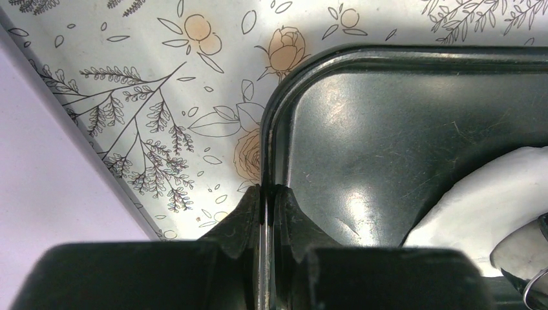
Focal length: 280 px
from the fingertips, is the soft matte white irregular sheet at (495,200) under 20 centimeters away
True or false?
true
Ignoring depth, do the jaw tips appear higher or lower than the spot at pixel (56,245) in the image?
higher
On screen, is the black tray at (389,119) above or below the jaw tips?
above
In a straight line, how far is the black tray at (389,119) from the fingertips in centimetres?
7.2
